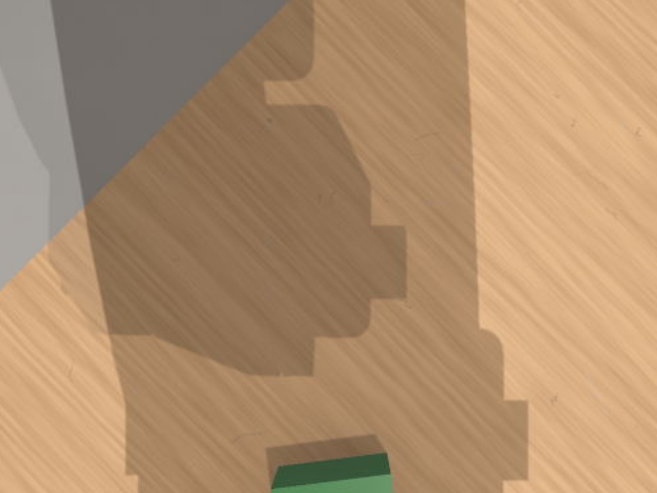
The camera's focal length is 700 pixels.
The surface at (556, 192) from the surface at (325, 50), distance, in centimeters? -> About 8.2 cm
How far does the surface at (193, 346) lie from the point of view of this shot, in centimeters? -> About 21.6 cm
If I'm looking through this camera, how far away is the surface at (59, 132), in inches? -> About 8.6 in
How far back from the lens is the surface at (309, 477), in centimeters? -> About 20.0 cm
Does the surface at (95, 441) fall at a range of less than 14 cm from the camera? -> No
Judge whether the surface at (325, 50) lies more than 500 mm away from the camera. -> No
